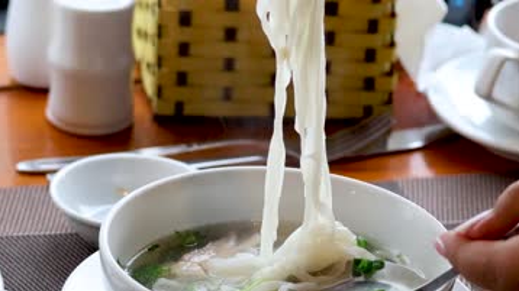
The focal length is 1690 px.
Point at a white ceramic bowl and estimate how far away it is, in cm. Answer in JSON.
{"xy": [105, 186], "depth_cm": 102.1}
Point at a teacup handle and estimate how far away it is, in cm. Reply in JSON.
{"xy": [495, 74], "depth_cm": 109.3}
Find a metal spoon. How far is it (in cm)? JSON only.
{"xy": [389, 288], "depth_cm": 85.0}
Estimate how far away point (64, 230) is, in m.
0.994
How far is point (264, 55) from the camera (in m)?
1.119
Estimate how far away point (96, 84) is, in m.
1.101
